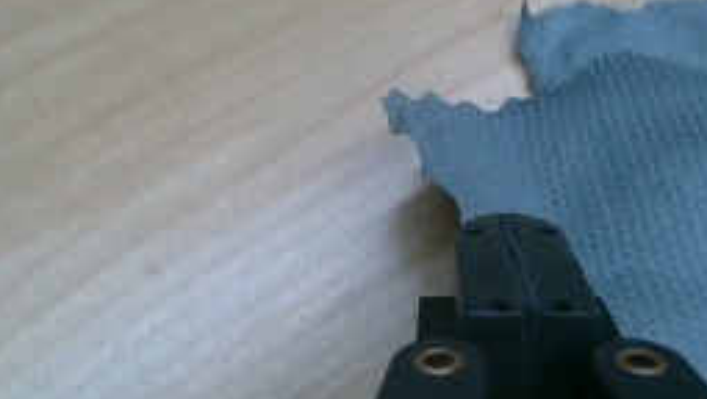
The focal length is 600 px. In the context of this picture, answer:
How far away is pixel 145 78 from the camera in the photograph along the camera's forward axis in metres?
0.176

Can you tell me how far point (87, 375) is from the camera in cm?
13.9

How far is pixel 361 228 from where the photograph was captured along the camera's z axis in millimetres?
151

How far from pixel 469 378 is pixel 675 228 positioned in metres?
0.063

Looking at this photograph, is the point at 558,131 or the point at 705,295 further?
the point at 558,131

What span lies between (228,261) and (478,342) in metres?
0.085

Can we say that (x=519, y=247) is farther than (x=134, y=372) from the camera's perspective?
No

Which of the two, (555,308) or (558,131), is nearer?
(555,308)

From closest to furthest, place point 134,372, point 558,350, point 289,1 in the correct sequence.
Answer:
point 558,350 → point 134,372 → point 289,1

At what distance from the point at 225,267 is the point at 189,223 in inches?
0.61

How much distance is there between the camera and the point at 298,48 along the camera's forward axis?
17.9cm

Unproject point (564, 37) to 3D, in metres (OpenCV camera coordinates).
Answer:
(0.062, -0.048, 0.171)

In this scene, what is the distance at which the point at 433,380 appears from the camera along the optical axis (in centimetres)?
6.7

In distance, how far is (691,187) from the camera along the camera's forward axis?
110 mm

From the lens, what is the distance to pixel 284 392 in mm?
134

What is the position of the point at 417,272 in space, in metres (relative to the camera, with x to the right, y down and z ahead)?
(0.016, 0.018, 0.145)

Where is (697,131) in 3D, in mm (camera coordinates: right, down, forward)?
(74, -15, 121)

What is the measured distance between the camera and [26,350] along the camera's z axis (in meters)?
0.143

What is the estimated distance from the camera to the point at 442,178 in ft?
0.400

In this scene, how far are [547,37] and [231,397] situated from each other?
0.423ft

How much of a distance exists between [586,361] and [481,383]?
14mm

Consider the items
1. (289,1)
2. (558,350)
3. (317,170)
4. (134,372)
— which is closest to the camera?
(558,350)

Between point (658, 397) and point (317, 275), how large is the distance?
0.096m
